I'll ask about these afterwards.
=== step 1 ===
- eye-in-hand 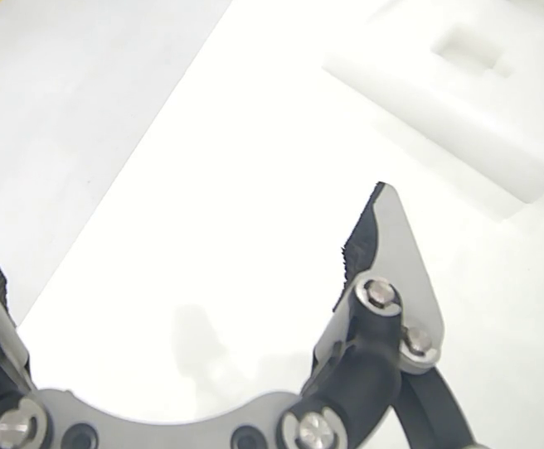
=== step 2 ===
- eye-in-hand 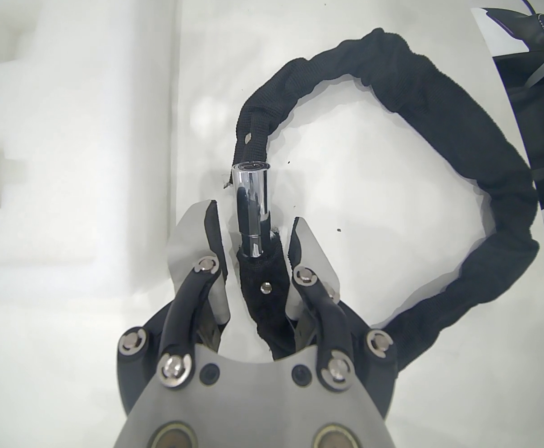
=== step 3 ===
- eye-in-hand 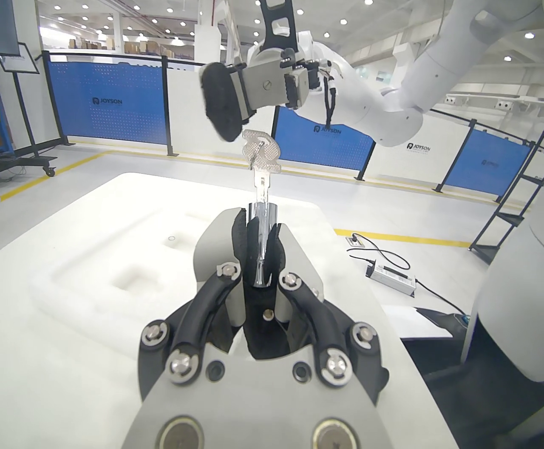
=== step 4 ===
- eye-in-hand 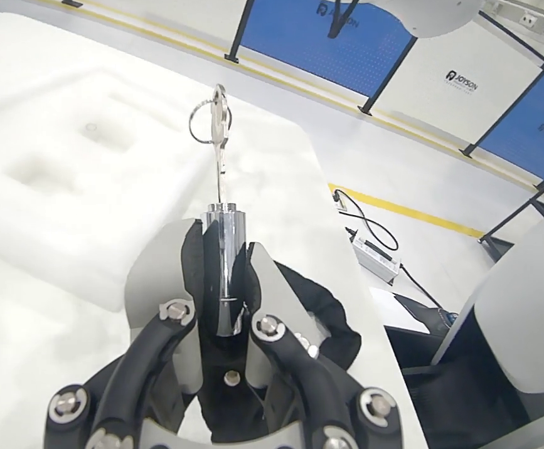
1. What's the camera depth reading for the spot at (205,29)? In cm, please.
Approx. 272.7 cm.
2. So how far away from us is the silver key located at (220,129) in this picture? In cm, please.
Approx. 13.3 cm.
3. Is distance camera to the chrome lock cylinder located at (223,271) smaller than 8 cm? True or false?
False.
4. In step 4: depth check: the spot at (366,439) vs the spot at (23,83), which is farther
The spot at (23,83).
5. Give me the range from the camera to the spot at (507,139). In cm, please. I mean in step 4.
Approx. 373.6 cm.
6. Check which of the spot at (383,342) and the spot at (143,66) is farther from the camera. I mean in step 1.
The spot at (143,66).
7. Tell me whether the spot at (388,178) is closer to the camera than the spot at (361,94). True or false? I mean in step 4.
True.
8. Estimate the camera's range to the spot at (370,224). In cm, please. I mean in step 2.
Approx. 14.7 cm.
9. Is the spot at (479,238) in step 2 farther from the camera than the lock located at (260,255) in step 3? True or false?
True.
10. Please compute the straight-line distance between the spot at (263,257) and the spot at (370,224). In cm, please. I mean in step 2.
Approx. 7.8 cm.
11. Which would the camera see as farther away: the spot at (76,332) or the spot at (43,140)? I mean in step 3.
The spot at (43,140).
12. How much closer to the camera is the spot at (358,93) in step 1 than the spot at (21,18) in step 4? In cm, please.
8.0 cm.
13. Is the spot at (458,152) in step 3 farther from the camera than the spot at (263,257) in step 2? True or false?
True.
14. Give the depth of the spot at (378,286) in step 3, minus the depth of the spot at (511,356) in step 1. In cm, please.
95.9 cm.
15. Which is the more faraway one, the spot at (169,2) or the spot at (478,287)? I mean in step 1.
The spot at (169,2).
